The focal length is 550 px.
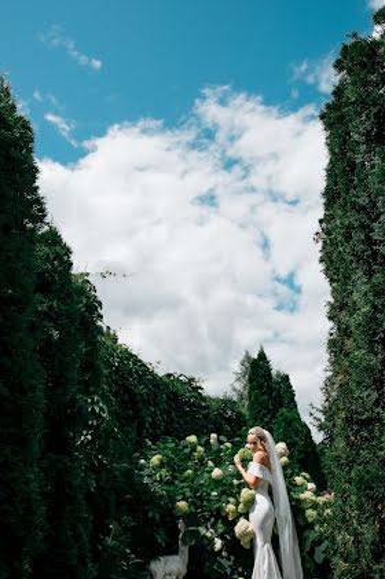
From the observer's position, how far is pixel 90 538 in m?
4.85

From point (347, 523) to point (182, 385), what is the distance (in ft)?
24.7

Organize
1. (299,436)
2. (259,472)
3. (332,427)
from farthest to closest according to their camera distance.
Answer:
(299,436) > (259,472) > (332,427)

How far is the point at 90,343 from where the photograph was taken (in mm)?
5396

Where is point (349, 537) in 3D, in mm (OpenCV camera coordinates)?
(1135, 1780, 4101)

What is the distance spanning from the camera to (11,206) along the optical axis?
4.00m

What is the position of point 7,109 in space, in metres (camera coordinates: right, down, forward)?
(-1.52, -1.48, 4.41)

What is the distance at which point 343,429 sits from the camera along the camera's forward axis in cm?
433

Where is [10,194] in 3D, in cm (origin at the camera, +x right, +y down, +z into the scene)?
(-135, -70, 401)

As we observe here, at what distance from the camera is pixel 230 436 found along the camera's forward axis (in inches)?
520

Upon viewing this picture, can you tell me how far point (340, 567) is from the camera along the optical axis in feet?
13.5

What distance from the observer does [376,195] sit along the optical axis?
166 inches

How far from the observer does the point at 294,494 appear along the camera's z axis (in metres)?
8.10

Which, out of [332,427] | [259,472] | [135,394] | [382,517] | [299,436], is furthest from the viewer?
[299,436]

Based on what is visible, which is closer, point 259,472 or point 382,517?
point 382,517

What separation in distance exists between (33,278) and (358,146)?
283cm

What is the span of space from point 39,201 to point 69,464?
2.15 metres

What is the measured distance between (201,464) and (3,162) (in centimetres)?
618

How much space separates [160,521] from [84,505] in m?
3.01

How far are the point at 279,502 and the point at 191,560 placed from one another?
4.81 feet

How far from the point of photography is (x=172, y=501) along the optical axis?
7446mm

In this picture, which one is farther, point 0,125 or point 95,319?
point 95,319

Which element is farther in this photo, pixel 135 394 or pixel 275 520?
pixel 135 394
